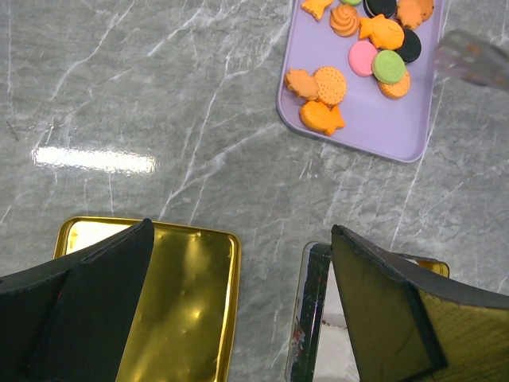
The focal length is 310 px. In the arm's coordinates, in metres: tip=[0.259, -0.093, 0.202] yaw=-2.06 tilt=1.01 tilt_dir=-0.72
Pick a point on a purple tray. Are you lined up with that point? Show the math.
Purple tray: at (387, 127)
Where the gripper would land if lowered straight down: (188, 223)
Gap right in the image: about 0.257 m
Gap up in the image: about 0.130 m
Image right, in the arm's axes = (cos(yaw), sin(yaw)) = (cos(-2.06), sin(-2.06)) = (-0.470, -0.883)
Image up, in the arm's axes = (-sin(yaw), cos(yaw)) = (0.883, -0.470)
Move = gap right * image right + gap up * image up = 0.257 * (-0.470, -0.883) + 0.130 * (0.883, -0.470) = (-0.006, -0.288) m
Goal = tip + move = (0.259, -0.093) + (-0.006, -0.288) = (0.253, -0.381) m
Distance to move = sqrt((-0.006)^2 + (-0.288)^2) = 0.288 m
Lined up (within 0.02 m)? 0.288 >= 0.02, so no
